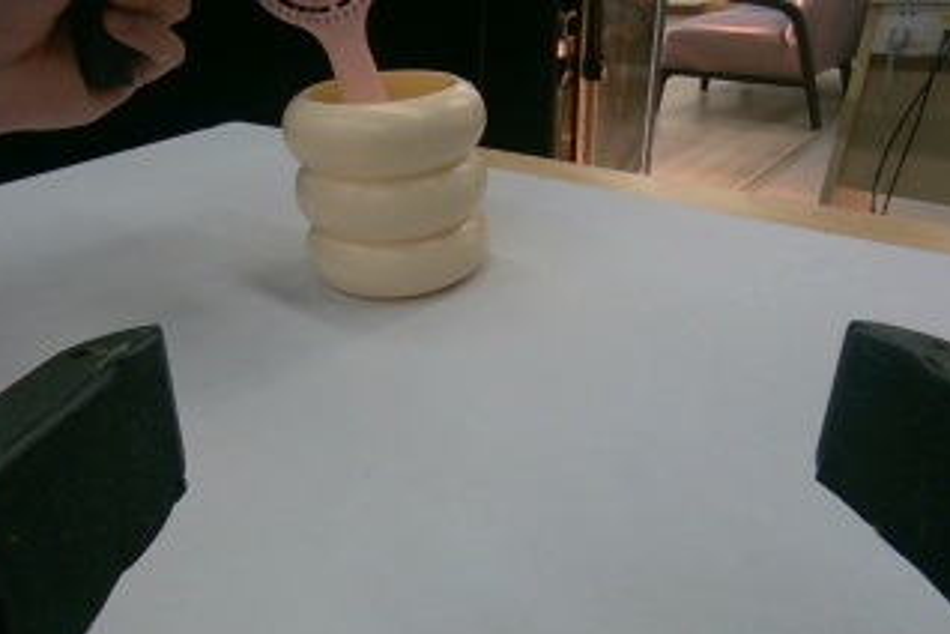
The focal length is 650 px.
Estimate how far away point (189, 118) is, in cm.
100.0
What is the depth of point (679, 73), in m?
3.078
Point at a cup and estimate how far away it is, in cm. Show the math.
Pixel: (389, 183)
Endpoints: (296, 193), (484, 177)
Size in the image = √((484 − 296)² + (193 − 177)²) = 189 px
Actual size ≈ 9.6 cm
Distance from the camera = focal length × actual size ÷ size in the image = 650 × 9.6 ÷ 189 = 33.0 cm
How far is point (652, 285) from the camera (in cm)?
34.4
